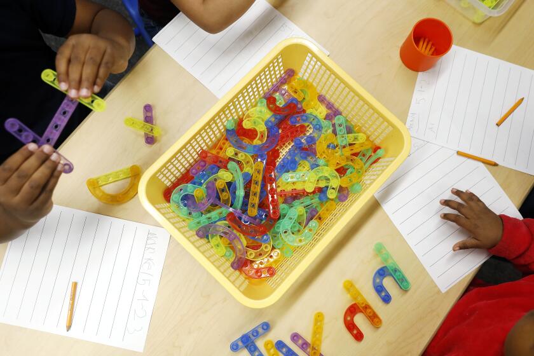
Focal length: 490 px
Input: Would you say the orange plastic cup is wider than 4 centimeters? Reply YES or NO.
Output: YES
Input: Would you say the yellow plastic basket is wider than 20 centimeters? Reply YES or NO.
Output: YES
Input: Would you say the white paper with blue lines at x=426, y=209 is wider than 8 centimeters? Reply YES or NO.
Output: YES
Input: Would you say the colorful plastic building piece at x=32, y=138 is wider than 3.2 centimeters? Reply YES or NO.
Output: NO
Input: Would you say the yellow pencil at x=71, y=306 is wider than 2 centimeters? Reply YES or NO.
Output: NO
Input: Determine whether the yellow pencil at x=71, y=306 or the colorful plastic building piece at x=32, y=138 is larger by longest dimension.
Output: colorful plastic building piece
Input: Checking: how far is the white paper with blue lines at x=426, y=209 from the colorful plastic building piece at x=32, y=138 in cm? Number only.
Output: 63.1
